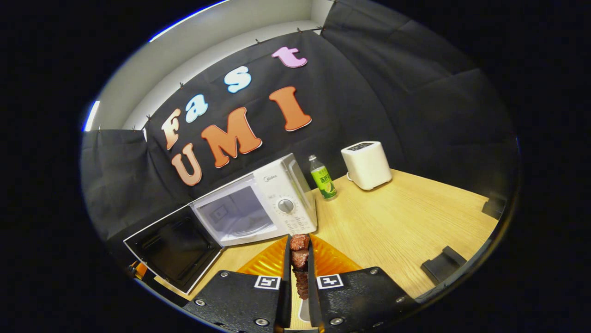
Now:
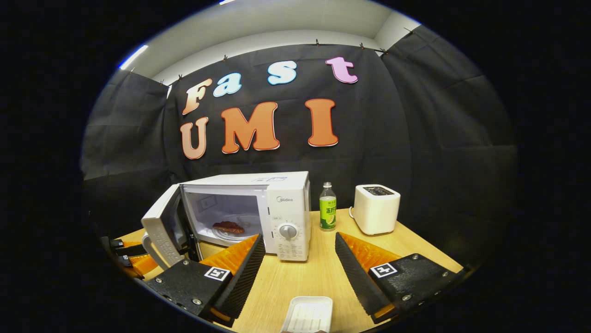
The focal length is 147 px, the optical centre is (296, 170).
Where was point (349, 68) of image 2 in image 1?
[295, 54]
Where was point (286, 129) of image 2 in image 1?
[262, 125]
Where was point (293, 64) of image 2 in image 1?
[245, 68]
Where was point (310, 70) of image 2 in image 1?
[262, 68]
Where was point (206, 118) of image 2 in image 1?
[190, 144]
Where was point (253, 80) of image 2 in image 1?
[215, 95]
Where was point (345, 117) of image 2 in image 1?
[310, 96]
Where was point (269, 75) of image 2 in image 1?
[228, 85]
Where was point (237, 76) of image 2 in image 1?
[200, 97]
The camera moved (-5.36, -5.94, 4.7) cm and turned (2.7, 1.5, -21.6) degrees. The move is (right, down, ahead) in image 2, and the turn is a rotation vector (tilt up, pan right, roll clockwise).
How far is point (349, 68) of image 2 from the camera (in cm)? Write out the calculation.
Same point in image 1: (295, 54)
Lens distortion: too large to triangulate
Depth by eye ≈ 66.6 cm
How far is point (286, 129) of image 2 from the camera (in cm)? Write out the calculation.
Same point in image 1: (262, 125)
Lens distortion: too large to triangulate
Depth by eye ≈ 73.4 cm
